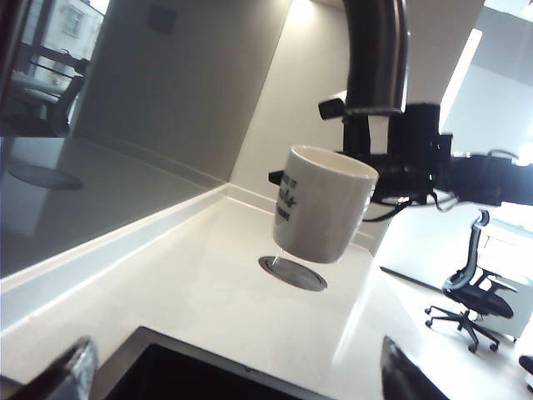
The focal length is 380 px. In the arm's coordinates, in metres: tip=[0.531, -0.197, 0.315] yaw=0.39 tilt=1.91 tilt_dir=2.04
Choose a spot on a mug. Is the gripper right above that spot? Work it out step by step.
Mug: at (326, 187)
Going straight down, the gripper lands: below the picture
Gap right in the picture ~ 0.051 m
Gap up in the picture ~ 0.244 m
Picture right, in the arm's axes = (cos(yaw), sin(yaw)) = (cos(0.39), sin(0.39)) = (0.925, 0.380)
Picture up, in the arm's axes = (-sin(yaw), cos(yaw)) = (-0.380, 0.925)
Move = gap right * picture right + gap up * picture up = 0.051 * (0.925, 0.380) + 0.244 * (-0.380, 0.925) = (-0.046, 0.245) m
New position = tip + move = (0.531, -0.197) + (-0.046, 0.245) = (0.485, 0.048) m
Length of the move = sqrt((-0.046)**2 + 0.245**2) = 0.249 m
Lined up (within 0.02 m)? 0.249 >= 0.02, so no
